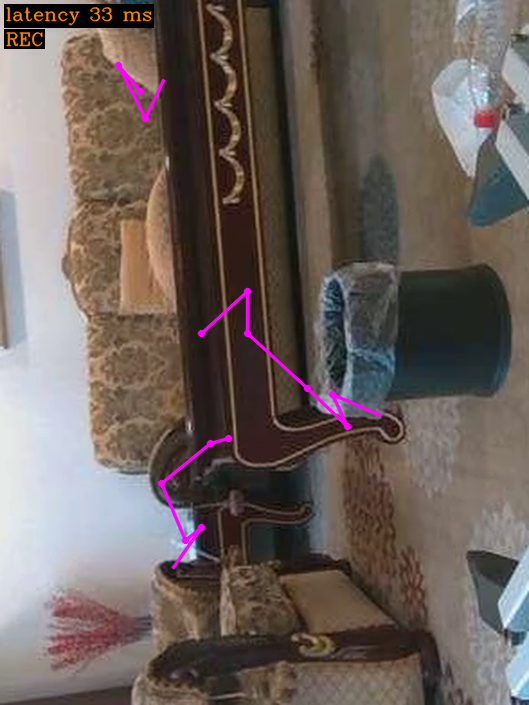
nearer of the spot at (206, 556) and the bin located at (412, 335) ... The bin located at (412, 335).
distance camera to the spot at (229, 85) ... 1.70 metres.
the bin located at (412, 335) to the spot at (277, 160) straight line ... 2.00 metres.
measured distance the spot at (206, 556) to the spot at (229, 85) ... 1.88 metres.
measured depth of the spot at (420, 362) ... 1.10 metres.
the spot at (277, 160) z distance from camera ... 2.95 metres.
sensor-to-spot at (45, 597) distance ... 3.60 metres.
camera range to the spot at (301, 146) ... 2.73 metres.
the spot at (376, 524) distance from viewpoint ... 1.98 metres.
